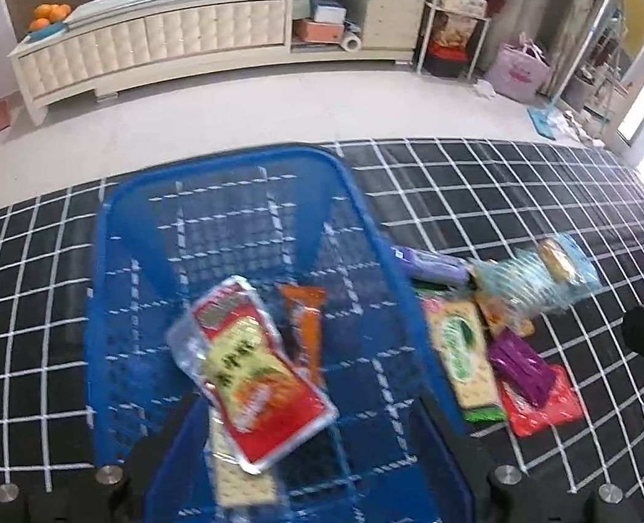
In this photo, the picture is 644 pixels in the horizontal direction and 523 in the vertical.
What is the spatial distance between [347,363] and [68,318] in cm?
26.5

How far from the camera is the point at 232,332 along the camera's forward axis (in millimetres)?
269

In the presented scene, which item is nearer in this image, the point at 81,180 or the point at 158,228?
the point at 158,228

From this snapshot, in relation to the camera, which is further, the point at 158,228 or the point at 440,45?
the point at 440,45

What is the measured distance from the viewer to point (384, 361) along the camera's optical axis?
223 mm

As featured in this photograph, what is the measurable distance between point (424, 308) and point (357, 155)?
0.226 m

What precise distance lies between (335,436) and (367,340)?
8.4 cm

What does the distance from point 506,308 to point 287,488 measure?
24.4 cm

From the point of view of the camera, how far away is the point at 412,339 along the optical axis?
0.616 ft

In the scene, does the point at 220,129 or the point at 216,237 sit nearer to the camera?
the point at 216,237

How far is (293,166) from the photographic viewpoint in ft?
0.878

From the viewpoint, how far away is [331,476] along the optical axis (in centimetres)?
24.7

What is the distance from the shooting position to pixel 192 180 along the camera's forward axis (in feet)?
0.822

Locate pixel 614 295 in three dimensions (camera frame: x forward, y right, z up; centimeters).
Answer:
(37.9, 37.7, -3.3)

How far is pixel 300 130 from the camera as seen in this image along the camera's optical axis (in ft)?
3.935

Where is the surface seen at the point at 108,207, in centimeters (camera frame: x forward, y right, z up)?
(21.8, -13.9, 3.8)

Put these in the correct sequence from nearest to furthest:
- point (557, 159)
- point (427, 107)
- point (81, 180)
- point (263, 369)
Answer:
point (263, 369), point (557, 159), point (81, 180), point (427, 107)

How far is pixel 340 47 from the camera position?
4.719 feet

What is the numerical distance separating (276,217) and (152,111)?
1220 mm

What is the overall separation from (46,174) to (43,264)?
989mm

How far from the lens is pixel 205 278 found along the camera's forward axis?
1.077 ft

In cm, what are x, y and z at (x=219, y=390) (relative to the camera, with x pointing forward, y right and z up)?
(25.1, -7.3, -9.1)

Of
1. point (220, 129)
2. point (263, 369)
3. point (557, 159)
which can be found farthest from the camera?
point (220, 129)
